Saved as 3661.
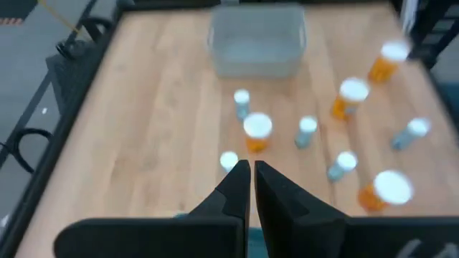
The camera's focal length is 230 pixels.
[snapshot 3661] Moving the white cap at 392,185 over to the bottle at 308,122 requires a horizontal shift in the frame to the left.
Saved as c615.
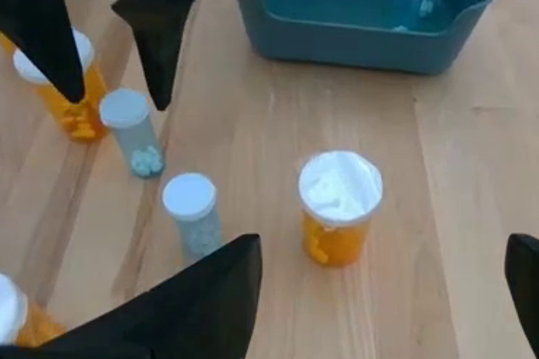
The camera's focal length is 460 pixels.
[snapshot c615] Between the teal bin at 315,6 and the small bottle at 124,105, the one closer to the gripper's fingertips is the small bottle.
